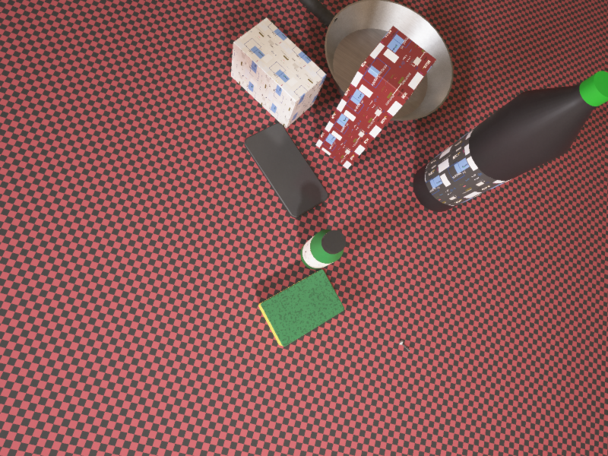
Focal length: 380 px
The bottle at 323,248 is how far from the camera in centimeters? 50.7 cm.
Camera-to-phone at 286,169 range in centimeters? 61.3 cm.
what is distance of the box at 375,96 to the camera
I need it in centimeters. 47.2 cm.
